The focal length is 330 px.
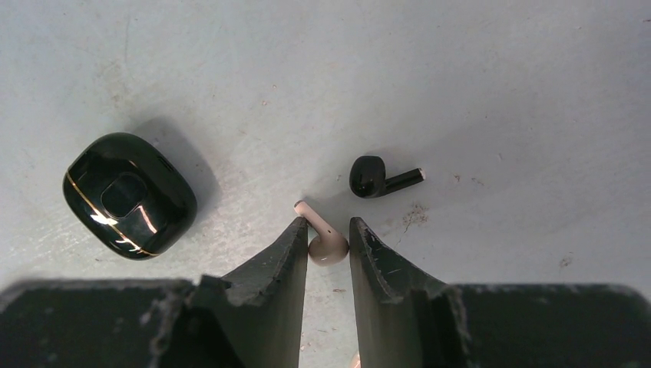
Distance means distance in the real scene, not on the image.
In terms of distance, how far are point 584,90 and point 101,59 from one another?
203mm

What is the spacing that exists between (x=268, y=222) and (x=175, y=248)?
49 millimetres

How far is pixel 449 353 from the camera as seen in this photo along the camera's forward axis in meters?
0.036

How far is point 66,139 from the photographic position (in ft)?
0.501

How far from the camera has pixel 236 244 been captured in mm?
158

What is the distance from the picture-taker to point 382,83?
13.6 cm

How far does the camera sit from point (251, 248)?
0.157m

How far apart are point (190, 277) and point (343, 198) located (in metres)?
0.087

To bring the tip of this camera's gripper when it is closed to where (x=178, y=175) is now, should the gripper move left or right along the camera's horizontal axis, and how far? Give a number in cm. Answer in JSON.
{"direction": "left", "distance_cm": 6.5}

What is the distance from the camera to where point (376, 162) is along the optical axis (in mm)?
136

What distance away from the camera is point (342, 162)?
145 millimetres

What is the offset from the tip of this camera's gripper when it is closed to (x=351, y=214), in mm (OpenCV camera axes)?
(11, -4, 0)

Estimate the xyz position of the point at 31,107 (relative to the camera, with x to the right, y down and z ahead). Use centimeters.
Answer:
(-13.7, -3.5, 15.1)

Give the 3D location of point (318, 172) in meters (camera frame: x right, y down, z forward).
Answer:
(-0.004, -0.005, 0.146)

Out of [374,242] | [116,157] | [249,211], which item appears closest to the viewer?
[374,242]

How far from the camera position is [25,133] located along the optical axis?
0.505 feet

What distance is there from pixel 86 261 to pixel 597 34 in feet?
0.823

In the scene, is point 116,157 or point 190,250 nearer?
point 116,157

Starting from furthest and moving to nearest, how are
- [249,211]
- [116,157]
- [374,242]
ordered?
[249,211], [116,157], [374,242]

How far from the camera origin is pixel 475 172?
0.465ft

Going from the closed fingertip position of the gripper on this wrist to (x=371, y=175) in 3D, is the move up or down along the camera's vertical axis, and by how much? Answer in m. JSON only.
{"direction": "up", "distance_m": 0.022}

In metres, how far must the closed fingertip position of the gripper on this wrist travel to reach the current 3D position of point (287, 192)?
0.023

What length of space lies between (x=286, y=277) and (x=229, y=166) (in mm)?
77

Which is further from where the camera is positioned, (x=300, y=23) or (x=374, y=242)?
(x=300, y=23)

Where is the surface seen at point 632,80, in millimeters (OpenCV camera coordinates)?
(120, -41, 129)
